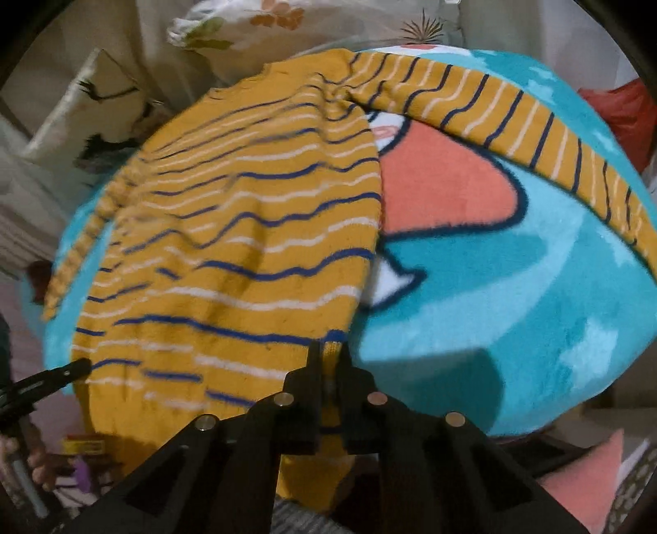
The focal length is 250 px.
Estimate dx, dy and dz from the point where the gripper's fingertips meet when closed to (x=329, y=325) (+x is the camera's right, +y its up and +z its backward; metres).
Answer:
(0.002, 0.014, -0.002)

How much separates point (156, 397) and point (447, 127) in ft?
1.061

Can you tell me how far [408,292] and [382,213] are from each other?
6.0 cm

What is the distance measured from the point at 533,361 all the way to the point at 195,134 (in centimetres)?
45.0

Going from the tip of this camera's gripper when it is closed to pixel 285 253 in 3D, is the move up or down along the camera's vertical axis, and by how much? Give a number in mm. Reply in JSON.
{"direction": "up", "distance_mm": 56}

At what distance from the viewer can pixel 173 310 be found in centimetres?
15.9

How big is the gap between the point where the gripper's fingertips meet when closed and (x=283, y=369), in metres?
0.026

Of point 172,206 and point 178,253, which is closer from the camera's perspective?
point 178,253

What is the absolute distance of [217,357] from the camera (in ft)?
0.478

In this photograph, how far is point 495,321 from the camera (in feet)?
0.402

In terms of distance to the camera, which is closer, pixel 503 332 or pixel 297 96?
pixel 503 332

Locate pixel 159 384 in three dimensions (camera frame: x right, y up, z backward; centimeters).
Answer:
(-12.1, -7.5, -14.7)

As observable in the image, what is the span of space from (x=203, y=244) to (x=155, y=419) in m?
0.148

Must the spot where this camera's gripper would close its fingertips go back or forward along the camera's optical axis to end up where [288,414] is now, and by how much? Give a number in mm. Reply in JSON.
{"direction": "back", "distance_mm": 55}

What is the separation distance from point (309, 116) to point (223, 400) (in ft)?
0.803

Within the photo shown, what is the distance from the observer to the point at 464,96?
0.173 meters

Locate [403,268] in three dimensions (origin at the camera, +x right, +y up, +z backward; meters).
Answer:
(0.049, 0.008, -0.151)

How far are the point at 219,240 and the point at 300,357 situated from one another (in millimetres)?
112

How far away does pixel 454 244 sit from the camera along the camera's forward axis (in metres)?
0.146

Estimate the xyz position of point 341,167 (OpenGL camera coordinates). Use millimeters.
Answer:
(14, 90, -187)

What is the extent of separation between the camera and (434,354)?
128 millimetres

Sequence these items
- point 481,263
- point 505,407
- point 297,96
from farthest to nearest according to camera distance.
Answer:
point 297,96 → point 481,263 → point 505,407

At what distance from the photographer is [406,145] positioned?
0.607 ft

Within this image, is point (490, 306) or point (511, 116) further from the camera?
point (511, 116)

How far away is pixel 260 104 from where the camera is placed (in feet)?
0.884

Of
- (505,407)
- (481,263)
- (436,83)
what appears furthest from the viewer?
(436,83)

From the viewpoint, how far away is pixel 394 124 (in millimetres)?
197
